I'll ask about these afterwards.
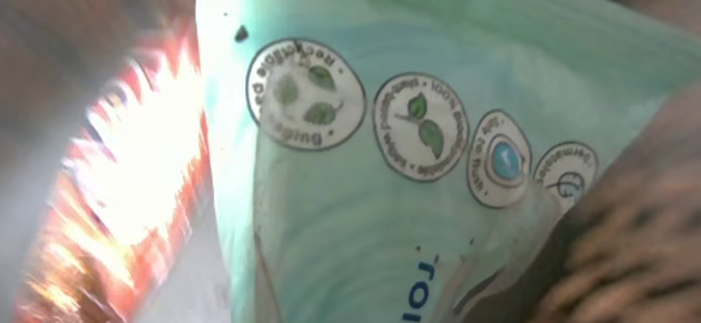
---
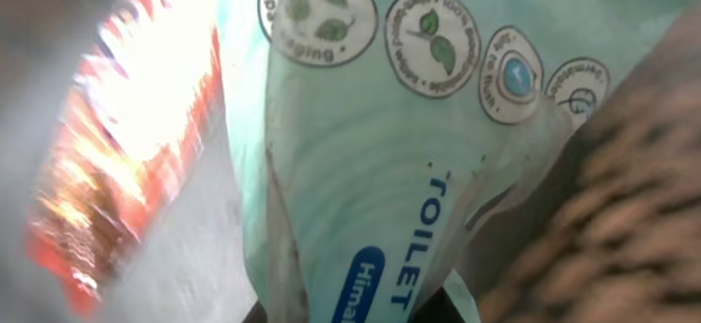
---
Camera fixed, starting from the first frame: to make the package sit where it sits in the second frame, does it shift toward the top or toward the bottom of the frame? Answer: Toward the top
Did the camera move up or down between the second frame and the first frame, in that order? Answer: Up
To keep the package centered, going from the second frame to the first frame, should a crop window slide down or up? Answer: Down
